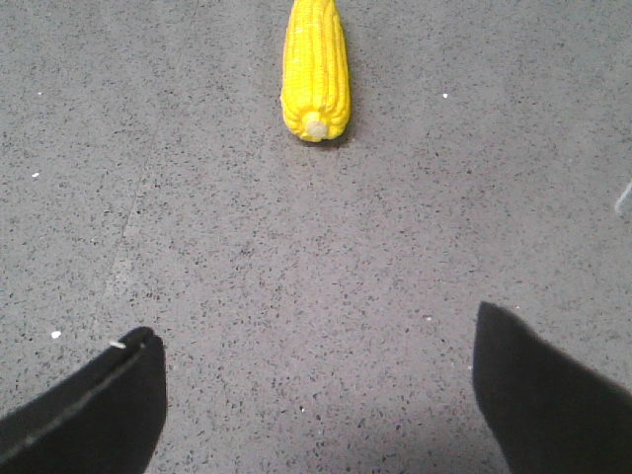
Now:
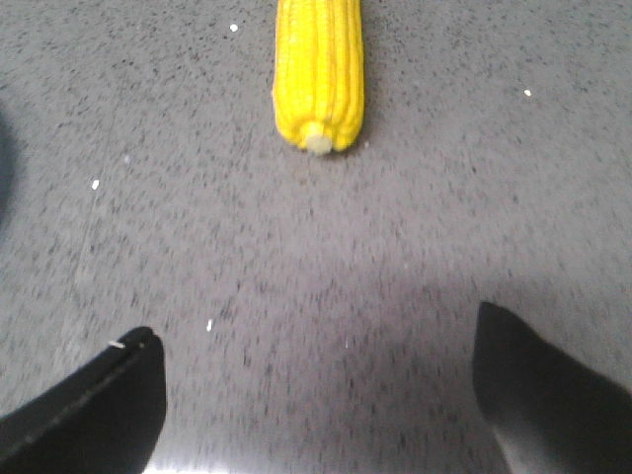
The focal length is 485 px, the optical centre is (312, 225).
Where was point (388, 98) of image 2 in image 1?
[369, 110]
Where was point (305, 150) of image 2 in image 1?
[306, 140]
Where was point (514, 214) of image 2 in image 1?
[470, 182]
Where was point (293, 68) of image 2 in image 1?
[296, 77]
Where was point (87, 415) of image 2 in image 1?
on the gripper
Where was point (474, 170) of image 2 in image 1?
[437, 154]
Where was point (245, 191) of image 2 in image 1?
[259, 171]
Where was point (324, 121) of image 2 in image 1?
[320, 110]
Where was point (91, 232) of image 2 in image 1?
[137, 201]
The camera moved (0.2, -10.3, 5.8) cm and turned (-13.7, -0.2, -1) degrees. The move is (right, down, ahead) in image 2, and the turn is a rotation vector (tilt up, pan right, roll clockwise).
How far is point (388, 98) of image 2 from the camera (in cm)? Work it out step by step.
In image 1: (369, 110)
Lens distortion: small
With the camera's turn undone = (369, 110) rotated by (13.7, 0.2, 1) degrees = (379, -21)
Shift in y = -21 - 98 = -119 px
Pixels from centre = -21 - 225 = -246 px
Depth = (focal length * move down - pixels from centre * move ahead) / shift = (485 * (-10.3) - (-246) * 5.8) / (-119) = (-4995.5 - (-1426.8)) / (-119) = -3568.7 / (-119) = 30.0 cm
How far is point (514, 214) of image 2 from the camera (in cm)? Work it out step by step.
In image 1: (470, 182)
Lens distortion: small
With the camera's turn undone = (470, 182) rotated by (13.7, 0.2, 1) degrees = (482, 63)
Shift in y = 63 - 214 = -151 px
Pixels from centre = 63 - 225 = -162 px
Depth = (focal length * move down - pixels from centre * move ahead) / shift = (485 * (-10.3) - (-162) * 5.8) / (-151) = (-4995.5 - (-939.6)) / (-151) = -4055.9 / (-151) = 26.9 cm
